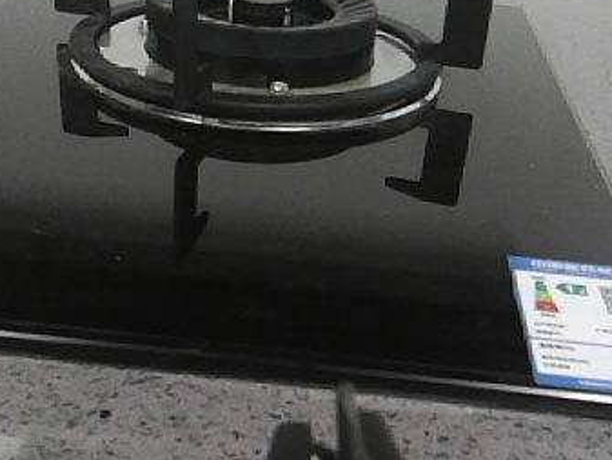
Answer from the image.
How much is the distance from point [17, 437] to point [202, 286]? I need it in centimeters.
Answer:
7.1 cm
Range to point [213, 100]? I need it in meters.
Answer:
0.364 m
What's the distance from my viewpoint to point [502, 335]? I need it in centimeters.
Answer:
24.9 cm
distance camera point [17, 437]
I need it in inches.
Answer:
8.2 in
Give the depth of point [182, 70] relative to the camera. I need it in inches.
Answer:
14.7 in
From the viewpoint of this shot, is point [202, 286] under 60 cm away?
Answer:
yes
